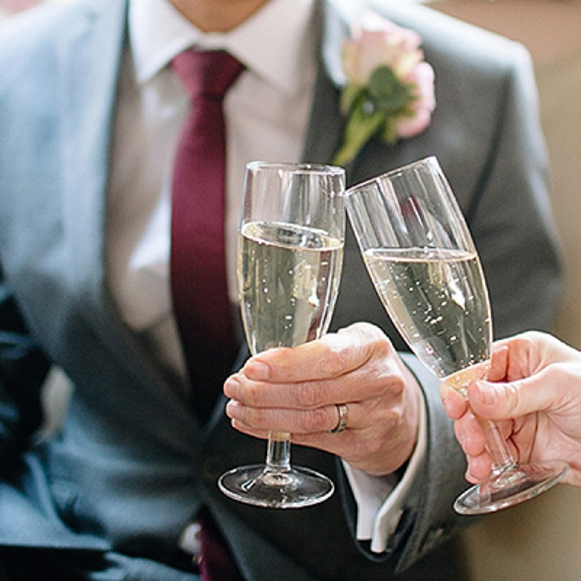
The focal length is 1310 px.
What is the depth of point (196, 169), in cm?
103.8
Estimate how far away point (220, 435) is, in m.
1.004
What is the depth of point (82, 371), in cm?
104.0
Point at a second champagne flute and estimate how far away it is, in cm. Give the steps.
Position in the image: (437, 302)
Endpoints: (391, 172), (516, 503)
Size in pixels = sqrt((516 - 391)**2 + (503 - 172)**2) = 354 px
Real size ~ 19.8 cm
Depth = focal length * real size / size in pixels = 1310 * 19.8 / 354 = 73.3 cm
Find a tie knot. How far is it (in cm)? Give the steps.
Position in the image: (206, 71)
Endpoints: (173, 68), (238, 74)
Size in pixels = sqrt((238 - 173)**2 + (74 - 68)**2) = 65 px
Real size ~ 5.3 cm
Depth = focal length * real size / size in pixels = 1310 * 5.3 / 65 = 106.8 cm
